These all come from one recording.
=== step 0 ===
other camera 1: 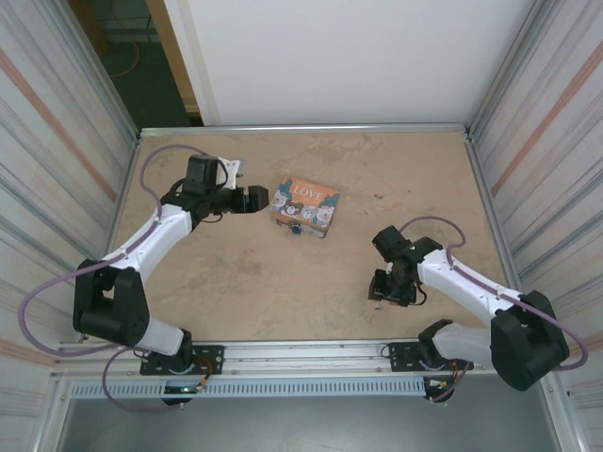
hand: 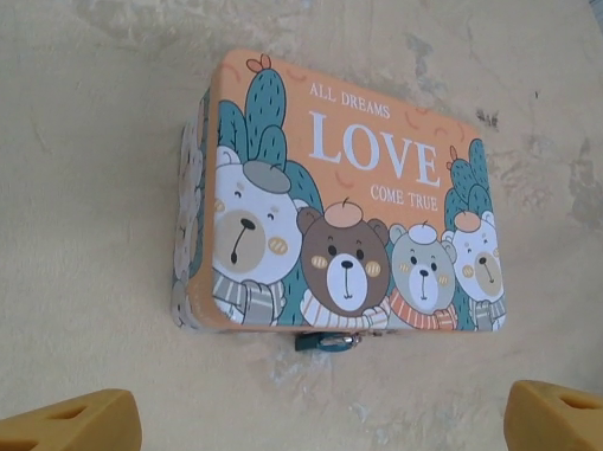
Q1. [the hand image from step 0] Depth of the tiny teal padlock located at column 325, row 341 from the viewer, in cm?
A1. 24.8 centimetres

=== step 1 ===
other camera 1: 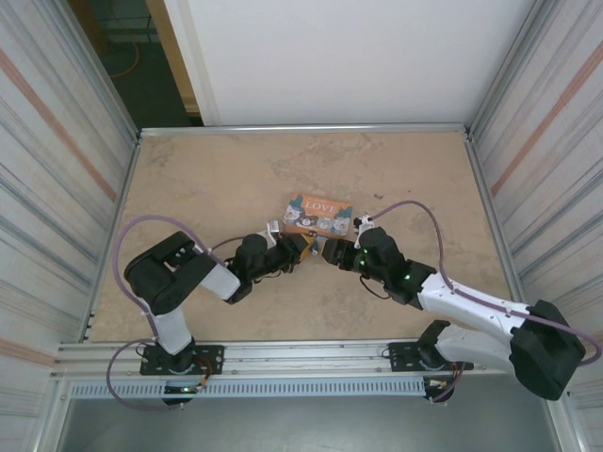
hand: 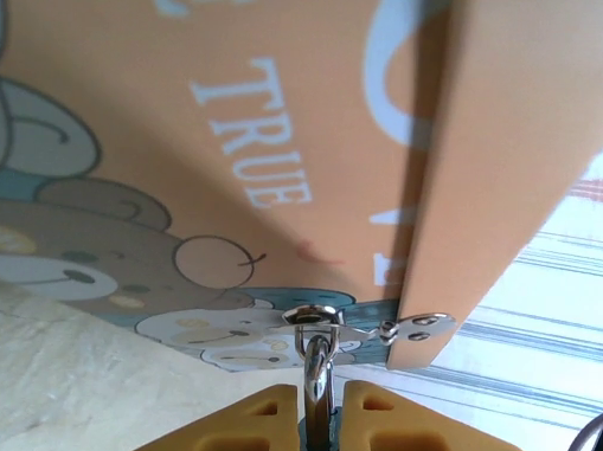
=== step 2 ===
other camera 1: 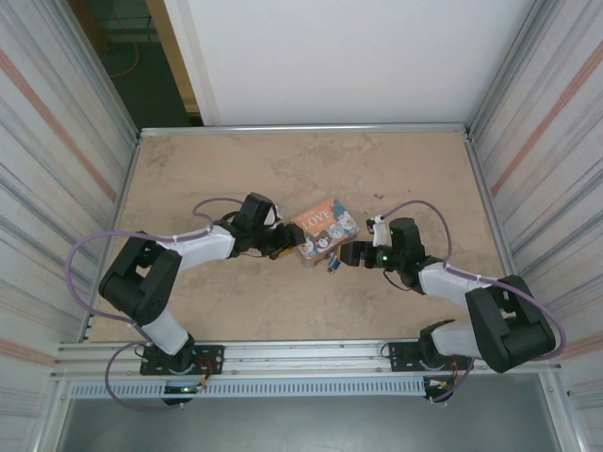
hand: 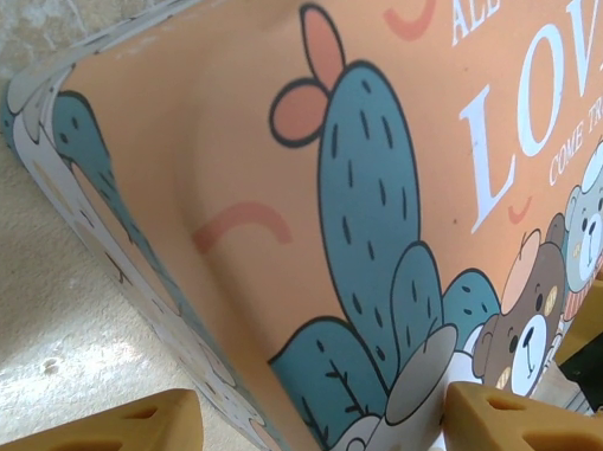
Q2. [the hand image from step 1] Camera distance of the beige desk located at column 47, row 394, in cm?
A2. 13.1 centimetres

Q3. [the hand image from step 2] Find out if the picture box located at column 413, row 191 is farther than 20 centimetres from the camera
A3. no

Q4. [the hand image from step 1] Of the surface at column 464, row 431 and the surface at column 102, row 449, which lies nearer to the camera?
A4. the surface at column 464, row 431

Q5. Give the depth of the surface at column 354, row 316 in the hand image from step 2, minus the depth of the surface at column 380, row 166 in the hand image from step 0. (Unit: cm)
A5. -17.6 centimetres

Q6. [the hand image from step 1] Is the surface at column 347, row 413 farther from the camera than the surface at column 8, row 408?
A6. no

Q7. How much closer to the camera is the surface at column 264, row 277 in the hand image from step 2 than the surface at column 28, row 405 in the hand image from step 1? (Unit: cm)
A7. 6.8 centimetres

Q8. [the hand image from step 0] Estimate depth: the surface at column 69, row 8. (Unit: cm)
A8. 26.2 centimetres

